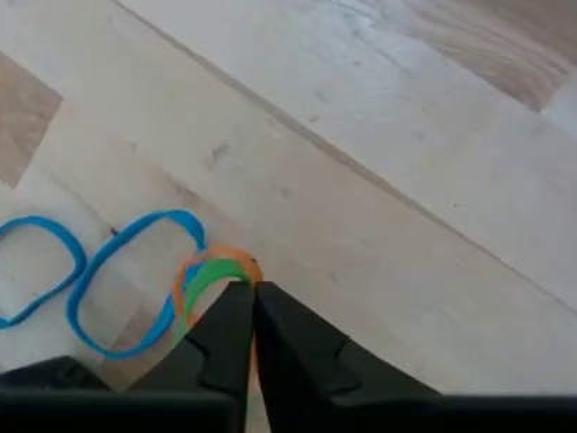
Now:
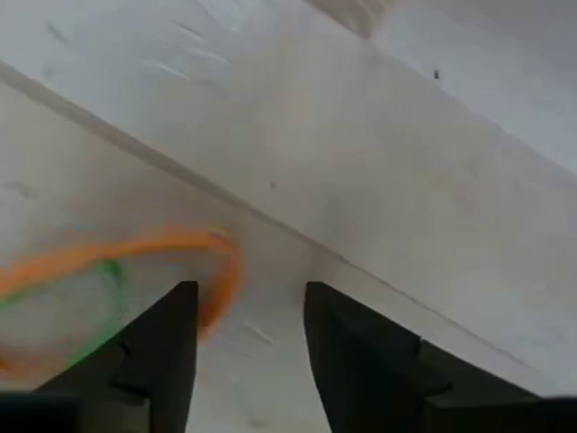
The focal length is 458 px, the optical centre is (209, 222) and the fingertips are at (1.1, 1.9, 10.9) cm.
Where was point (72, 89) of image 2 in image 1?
[325, 131]
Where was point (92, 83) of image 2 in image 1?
[339, 129]
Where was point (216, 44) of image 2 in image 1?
[426, 110]
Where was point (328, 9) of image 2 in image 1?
[510, 92]
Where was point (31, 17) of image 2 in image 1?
[303, 85]
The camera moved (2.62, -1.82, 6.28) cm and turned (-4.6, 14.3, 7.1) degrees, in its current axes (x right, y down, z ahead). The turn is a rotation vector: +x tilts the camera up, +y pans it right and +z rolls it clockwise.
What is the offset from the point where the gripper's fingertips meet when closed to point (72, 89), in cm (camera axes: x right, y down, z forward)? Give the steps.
Same point in image 1: (325, 131)
Lens distortion: small
Corrected for the turn = (325, 131) rotated by (4.6, -14.3, -7.1) degrees = (195, 89)
Shift in x = 195 - 72 = 123 px
Pixels from centre = 195 - 209 = -14 px
Depth = (focal length * move right - pixels from centre * move ahead) / shift = (458 * 2.62 - (-14) * 6.28) / 123 = (1199.96 - (-87.92)) / 123 = 1287.88 / 123 = 10.5 cm
Right of the camera = (x - centre x) * depth / focal length = (72 - 209) * 10.5 / 458 = -3.1 cm
Down from the camera = (y - centre y) * depth / focal length = (89 - 222) * 10.5 / 458 = -3.0 cm
From the fingertips = (right, down, depth) - fingertips = (-3.1, -3.0, 10.5) - (1.1, 1.9, 10.9) = (-4.2, -4.9, -0.4) cm
Between the fingers? no
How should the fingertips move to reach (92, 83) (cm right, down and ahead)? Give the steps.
Same point in image 1: (339, 129)
Lens distortion: small
Corrected for the turn = (339, 129) rotated by (4.6, -14.3, -7.1) degrees = (209, 86)
Shift in x = 209 - 92 = 117 px
Pixels from centre = 209 - 209 = 0 px
Depth = (focal length * move right - pixels from centre * move ahead) / shift = (458 * 2.62 - 0 * 6.28) / 117 = (1199.96 - 0) / 117 = 1199.96 / 117 = 10.3 cm
Right of the camera = (x - centre x) * depth / focal length = (92 - 209) * 10.3 / 458 = -2.6 cm
Down from the camera = (y - centre y) * depth / focal length = (83 - 222) * 10.3 / 458 = -3.1 cm
From the fingertips = (right, down, depth) - fingertips = (-2.6, -3.1, 10.3) - (1.1, 1.9, 10.9) = (-3.7, -5.0, -0.6) cm
Between the fingers? no
